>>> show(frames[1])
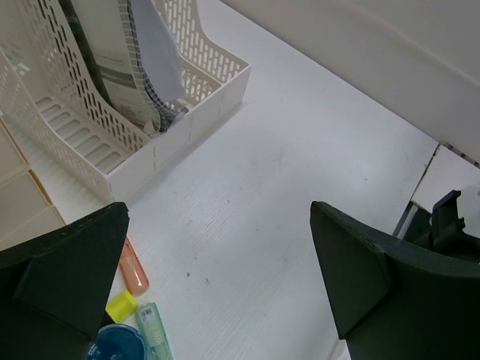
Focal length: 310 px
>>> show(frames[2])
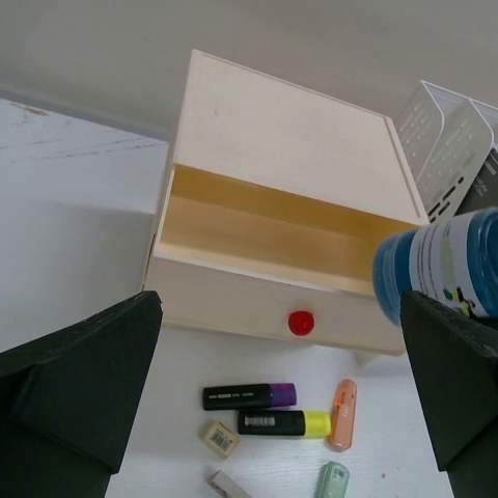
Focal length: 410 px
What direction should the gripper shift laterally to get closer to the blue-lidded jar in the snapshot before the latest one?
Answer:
Left.
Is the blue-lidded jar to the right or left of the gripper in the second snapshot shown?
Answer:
Right.
